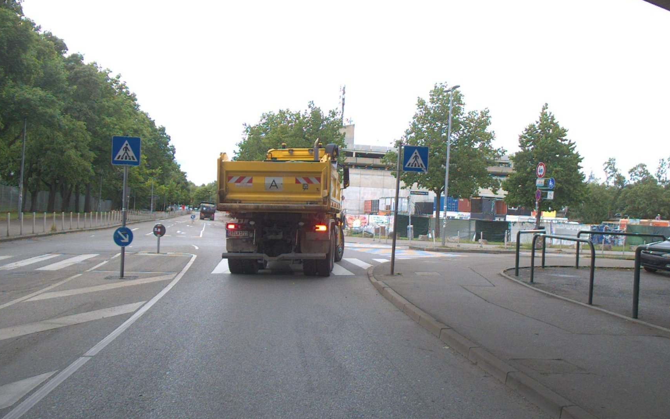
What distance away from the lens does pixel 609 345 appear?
22.8 feet

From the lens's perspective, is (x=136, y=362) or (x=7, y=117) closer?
(x=136, y=362)

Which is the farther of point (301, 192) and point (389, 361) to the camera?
point (301, 192)

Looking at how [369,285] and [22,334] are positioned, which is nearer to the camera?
[22,334]

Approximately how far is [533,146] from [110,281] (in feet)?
139

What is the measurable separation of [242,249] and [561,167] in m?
38.0

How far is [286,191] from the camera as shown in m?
14.0

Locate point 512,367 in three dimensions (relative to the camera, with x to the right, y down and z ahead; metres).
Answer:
(1.63, 1.39, 5.82)

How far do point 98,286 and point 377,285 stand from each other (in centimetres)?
549

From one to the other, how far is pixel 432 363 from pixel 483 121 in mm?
43583

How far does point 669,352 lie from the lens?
22.1 ft

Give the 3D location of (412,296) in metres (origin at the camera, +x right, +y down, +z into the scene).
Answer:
(1.27, 1.37, 10.35)

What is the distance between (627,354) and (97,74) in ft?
192

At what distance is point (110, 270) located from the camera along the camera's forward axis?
599 inches

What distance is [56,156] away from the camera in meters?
48.2

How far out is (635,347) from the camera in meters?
6.90

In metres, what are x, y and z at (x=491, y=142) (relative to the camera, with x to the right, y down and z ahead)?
(12.09, -4.89, 48.94)

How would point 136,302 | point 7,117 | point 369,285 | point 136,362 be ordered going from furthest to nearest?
point 7,117 → point 369,285 → point 136,302 → point 136,362

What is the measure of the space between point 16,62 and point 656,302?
22929 millimetres

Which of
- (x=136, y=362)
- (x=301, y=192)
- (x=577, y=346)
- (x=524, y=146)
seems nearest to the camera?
(x=136, y=362)

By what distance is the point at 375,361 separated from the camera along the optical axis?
21.3 feet

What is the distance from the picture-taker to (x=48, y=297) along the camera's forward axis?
10.3 metres

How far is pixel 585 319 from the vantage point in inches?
346
